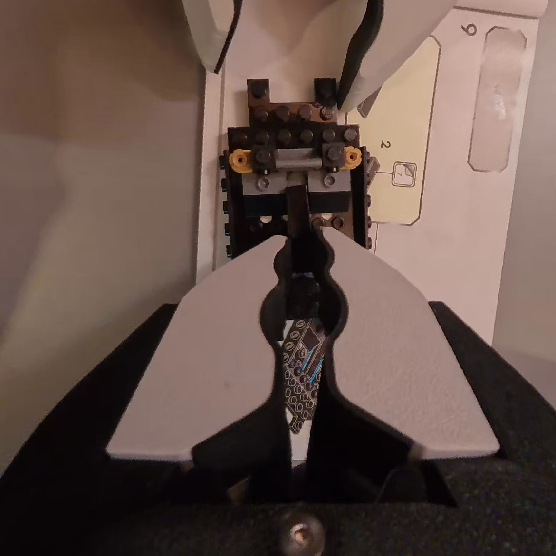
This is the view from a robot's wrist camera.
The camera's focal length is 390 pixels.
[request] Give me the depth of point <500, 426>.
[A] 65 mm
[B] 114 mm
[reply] A
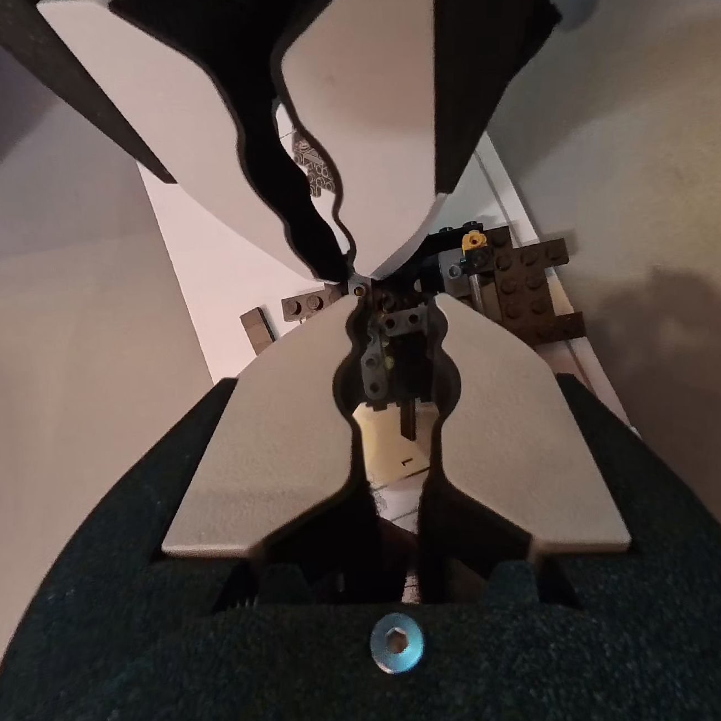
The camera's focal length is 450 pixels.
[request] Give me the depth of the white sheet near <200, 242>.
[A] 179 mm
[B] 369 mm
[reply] A
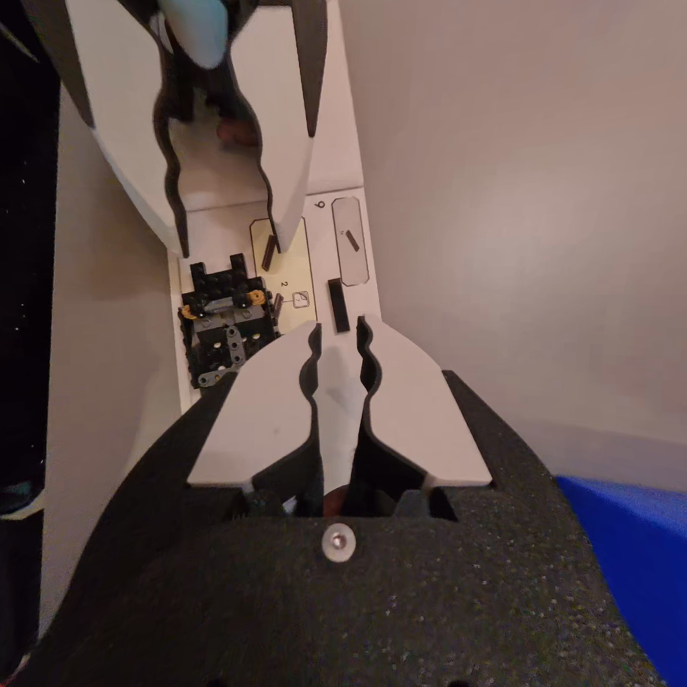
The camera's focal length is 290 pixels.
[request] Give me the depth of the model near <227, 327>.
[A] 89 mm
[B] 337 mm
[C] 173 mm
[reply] C
